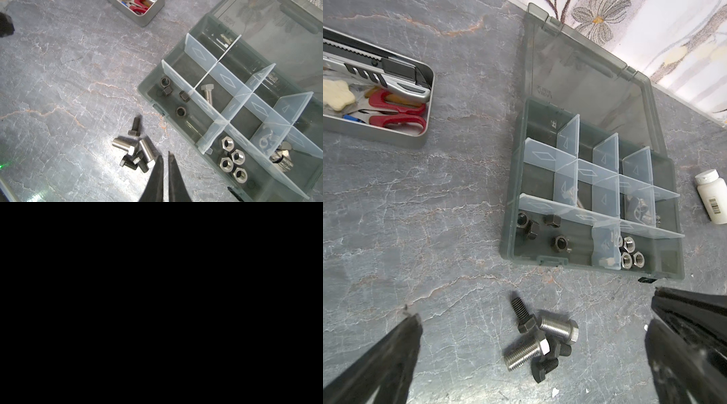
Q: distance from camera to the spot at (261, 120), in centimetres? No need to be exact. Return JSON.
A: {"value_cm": 22}
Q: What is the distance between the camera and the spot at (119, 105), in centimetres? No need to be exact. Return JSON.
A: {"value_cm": 25}
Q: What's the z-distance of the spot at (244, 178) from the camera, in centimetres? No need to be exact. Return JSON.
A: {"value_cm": 20}
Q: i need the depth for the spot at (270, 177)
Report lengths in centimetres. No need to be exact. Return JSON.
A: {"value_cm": 21}
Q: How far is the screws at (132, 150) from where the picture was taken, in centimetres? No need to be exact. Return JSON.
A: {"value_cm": 21}
